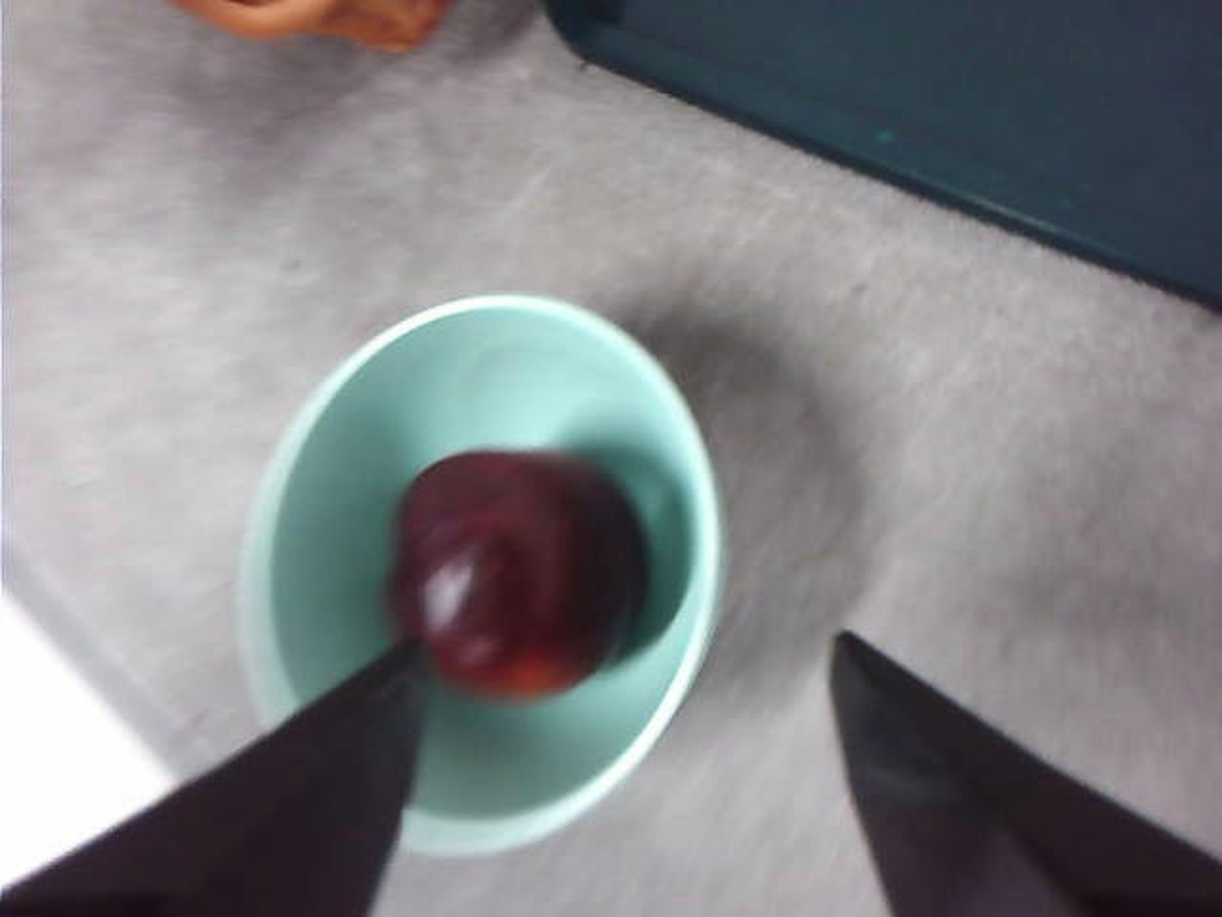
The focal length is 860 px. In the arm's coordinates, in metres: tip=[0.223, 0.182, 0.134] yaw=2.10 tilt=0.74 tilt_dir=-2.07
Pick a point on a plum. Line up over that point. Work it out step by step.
Plum: pixel (520, 558)
Spot straight below the gripper: (804, 669)
Error right in the image: about -0.050 m
Error up in the image: about 0.022 m
Image right, in the arm's axes = (cos(yaw), sin(yaw)) = (cos(2.10), sin(2.10)) = (-0.505, 0.863)
Image up, in the arm's axes = (-sin(yaw), cos(yaw)) = (-0.863, -0.505)
Move = error right * image right + error up * image up = -0.050 * (-0.505, 0.863) + 0.022 * (-0.863, -0.505) = (0.006, -0.054) m
New position = tip + move = (0.223, 0.182) + (0.006, -0.054) = (0.229, 0.128) m
Length of the move = sqrt(0.006^2 + (-0.054)^2) = 0.054 m
Lined up before the move (within 0.02 m)? 0.054 >= 0.02, so no
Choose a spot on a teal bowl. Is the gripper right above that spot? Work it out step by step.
Teal bowl: pixel (485, 371)
Spot straight below the gripper: (804, 669)
Error right in the image: about -0.067 m
Error up in the image: about 0.072 m
Image right, in the arm's axes = (cos(yaw), sin(yaw)) = (cos(2.10), sin(2.10)) = (-0.505, 0.863)
Image up, in the arm's axes = (-sin(yaw), cos(yaw)) = (-0.863, -0.505)
Move = error right * image right + error up * image up = -0.067 * (-0.505, 0.863) + 0.072 * (-0.863, -0.505) = (-0.028, -0.094) m
New position = tip + move = (0.223, 0.182) + (-0.028, -0.094) = (0.195, 0.088) m
Length of the move = sqrt((-0.028)^2 + (-0.094)^2) = 0.098 m
Lined up (within 0.02 m)? 0.098 >= 0.02, so no
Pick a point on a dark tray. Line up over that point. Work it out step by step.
Dark tray: pixel (1058, 119)
Spot straight below the gripper: (804, 669)
Error right in the image: about 0.070 m
Error up in the image: about 0.131 m
Image right, in the arm's axes = (cos(yaw), sin(yaw)) = (cos(2.10), sin(2.10)) = (-0.505, 0.863)
Image up, in the arm's axes = (-sin(yaw), cos(yaw)) = (-0.863, -0.505)
Move = error right * image right + error up * image up = 0.070 * (-0.505, 0.863) + 0.131 * (-0.863, -0.505) = (-0.148, -0.006) m
New position = tip + move = (0.223, 0.182) + (-0.148, -0.006) = (0.075, 0.176) m
Length of the move = sqrt((-0.148)^2 + (-0.006)^2) = 0.148 m
Lined up before the move (within 0.02 m)? 0.148 >= 0.02, so no
